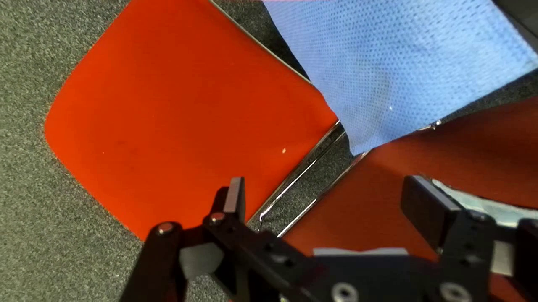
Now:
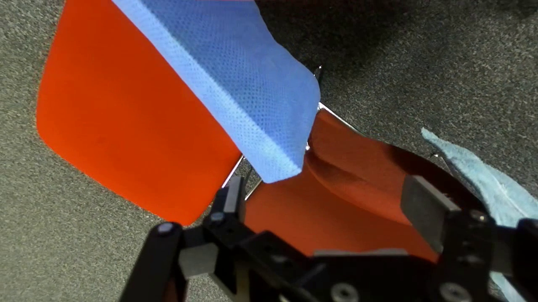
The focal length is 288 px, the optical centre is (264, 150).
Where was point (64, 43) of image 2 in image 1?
[116, 34]
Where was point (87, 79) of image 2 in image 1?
[127, 73]
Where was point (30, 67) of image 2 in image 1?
[44, 88]
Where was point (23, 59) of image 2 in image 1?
[39, 79]
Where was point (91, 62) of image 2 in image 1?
[139, 56]
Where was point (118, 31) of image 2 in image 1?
[178, 31]
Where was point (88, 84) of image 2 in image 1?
[127, 79]
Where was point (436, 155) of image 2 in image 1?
hidden
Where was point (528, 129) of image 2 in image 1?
out of view
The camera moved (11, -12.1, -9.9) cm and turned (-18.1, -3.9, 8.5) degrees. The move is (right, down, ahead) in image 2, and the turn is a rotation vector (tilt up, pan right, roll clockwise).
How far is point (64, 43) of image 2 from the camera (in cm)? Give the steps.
In image 1: (116, 34)
Lens distortion: small
With the camera's turn undone = (116, 34) rotated by (18.1, 3.9, -8.5) degrees = (90, -56)
Parallax in y = -56 - 43 = -99 px
Pixels from centre = -56 - 150 = -206 px
Depth = (focal length · move down - pixels from centre · move ahead) / parallax = (288 · (-12.1) - (-206) · (-9.9)) / (-99) = (-3484.8 - 2039.4) / (-99) = -5524.2 / (-99) = 55.8 cm
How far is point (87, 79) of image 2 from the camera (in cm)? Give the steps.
In image 1: (127, 73)
Lens distortion: small
With the camera's turn undone = (127, 73) rotated by (18.1, 3.9, -8.5) degrees = (116, -9)
Parallax in y = -9 - 79 = -88 px
Pixels from centre = -9 - 150 = -159 px
Depth = (focal length · move down - pixels from centre · move ahead) / parallax = (288 · (-12.1) - (-159) · (-9.9)) / (-88) = (-3484.8 - 1574.1) / (-88) = -5058.9 / (-88) = 57.5 cm
